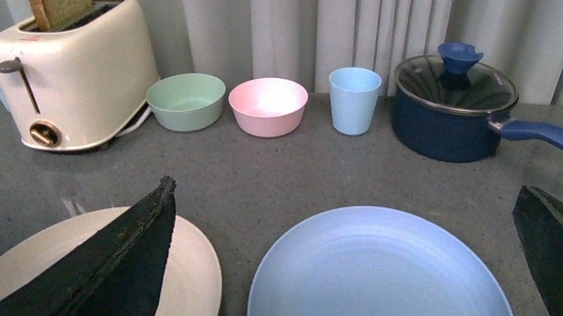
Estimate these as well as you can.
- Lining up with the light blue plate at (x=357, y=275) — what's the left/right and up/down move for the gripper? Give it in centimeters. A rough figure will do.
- Right: 4 cm, down: 27 cm.
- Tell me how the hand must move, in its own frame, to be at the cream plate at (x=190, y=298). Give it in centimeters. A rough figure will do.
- Left: 11 cm, down: 26 cm, forward: 15 cm.
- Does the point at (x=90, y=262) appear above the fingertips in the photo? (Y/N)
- N.
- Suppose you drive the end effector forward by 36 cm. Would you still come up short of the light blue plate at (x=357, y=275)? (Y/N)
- N.
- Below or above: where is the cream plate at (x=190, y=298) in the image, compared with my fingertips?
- Below.
